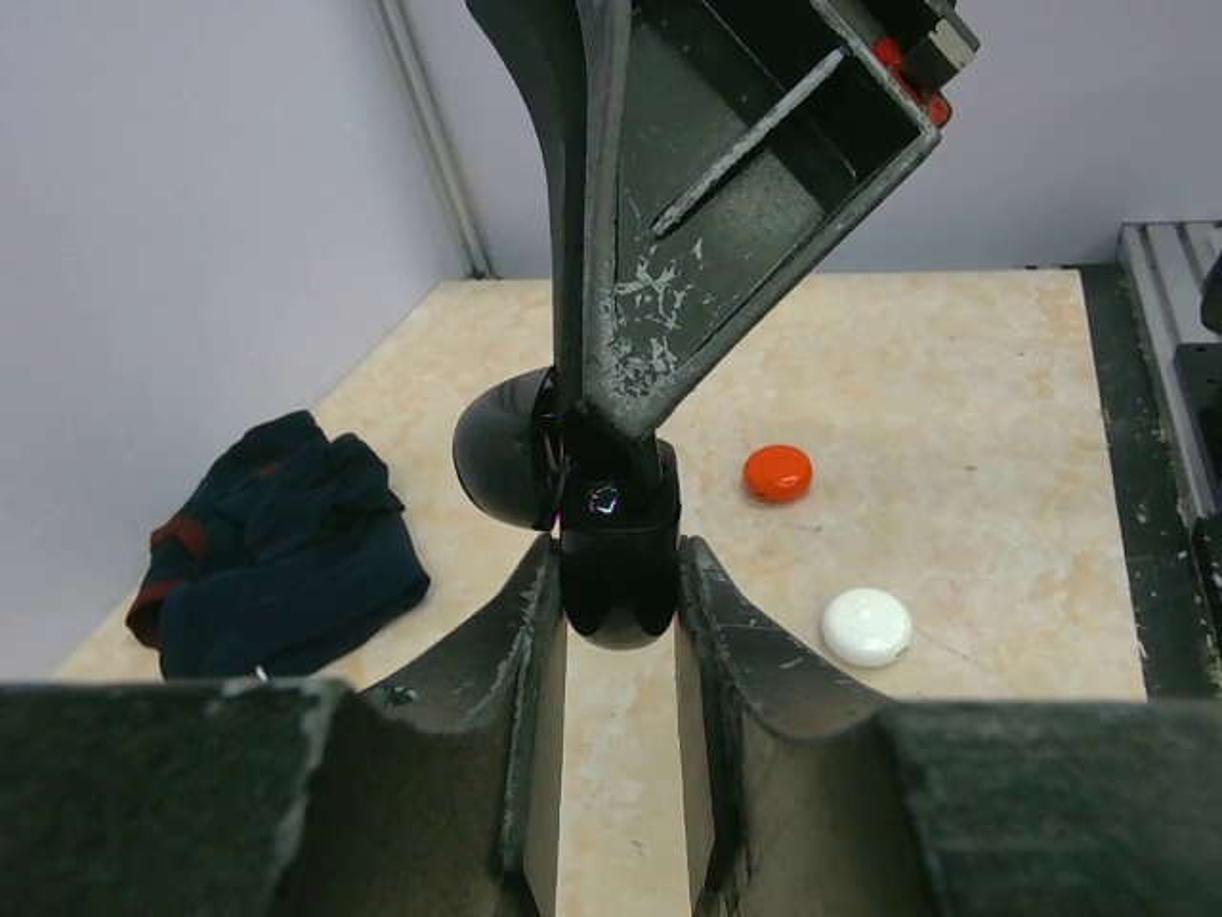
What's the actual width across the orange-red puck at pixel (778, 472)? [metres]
0.048m
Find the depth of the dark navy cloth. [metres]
0.519m
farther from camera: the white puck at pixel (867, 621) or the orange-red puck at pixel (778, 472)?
the orange-red puck
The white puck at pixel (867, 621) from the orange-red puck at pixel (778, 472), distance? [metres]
0.139m
